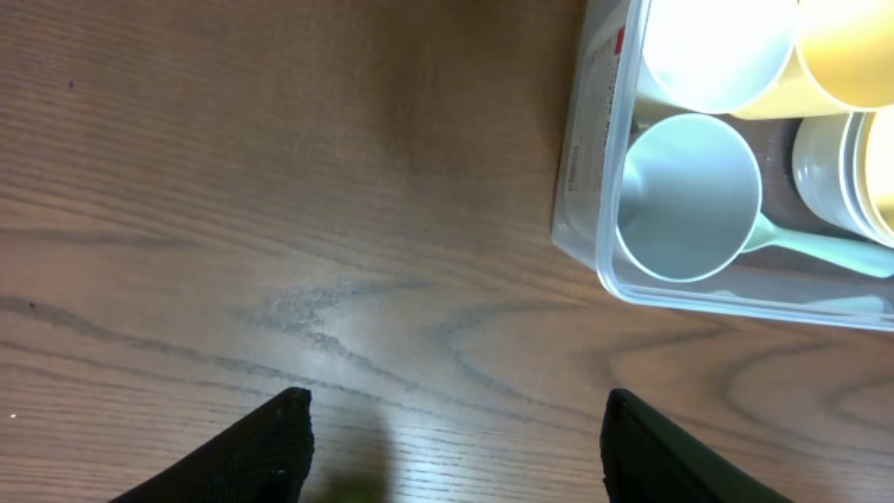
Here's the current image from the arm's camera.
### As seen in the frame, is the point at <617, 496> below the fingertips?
yes

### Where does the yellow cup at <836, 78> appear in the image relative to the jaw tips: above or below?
above

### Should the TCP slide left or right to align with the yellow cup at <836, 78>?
right

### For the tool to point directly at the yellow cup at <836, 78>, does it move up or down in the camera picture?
up

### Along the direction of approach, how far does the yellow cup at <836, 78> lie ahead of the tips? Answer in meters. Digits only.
0.171

